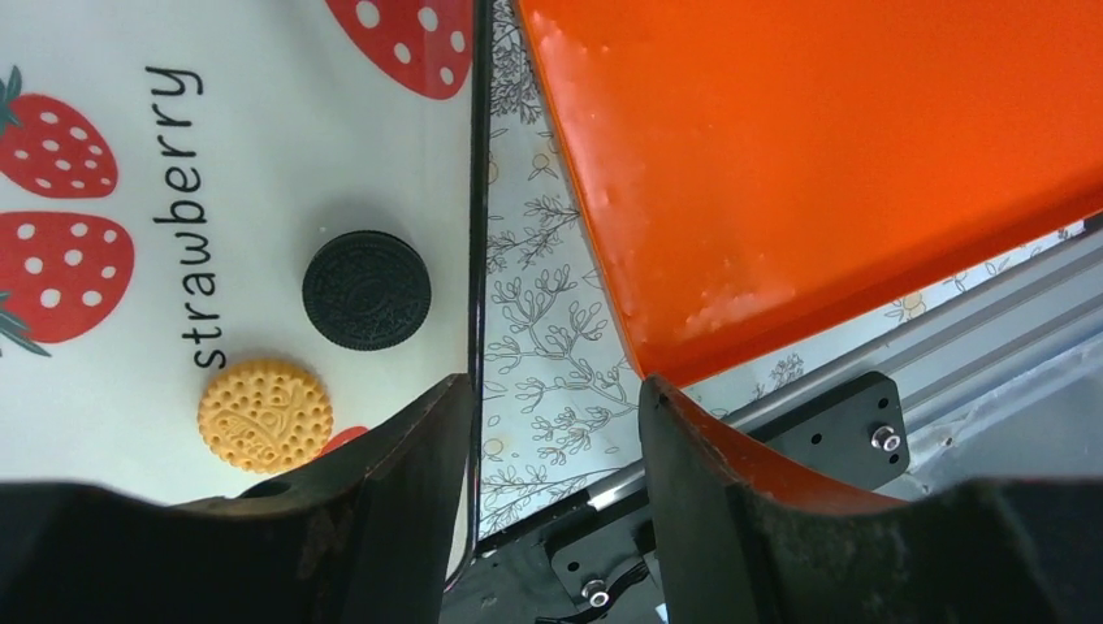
Q1. A horizontal line sweeps up the photo from the bottom edge. Which of the black cookie seen at (366,282) or the orange rectangular lid does it touch first?
a. the orange rectangular lid
b. the black cookie
A1. b.

Q2. As the camera sees it, on which side, left or right, is the black cookie seen at (366,282) free to be touched without a sideways swipe also catching the orange rectangular lid?
a. right
b. left
A2. b.

Q3. Taking x as the pixel column, increasing rightward, which object would argmax over x return: the golden cookie seen at (265,410) or the orange rectangular lid?
a. the golden cookie
b. the orange rectangular lid
A3. b.

Q4. If you cut the photo in half but wanted to keep the black cookie seen at (366,282), which half would you throw away, left or right?
a. right
b. left
A4. a.

Q5. Cutting the print down the middle and keeping only the right piece, would you still have most of the golden cookie seen at (265,410)?
a. yes
b. no
A5. b.

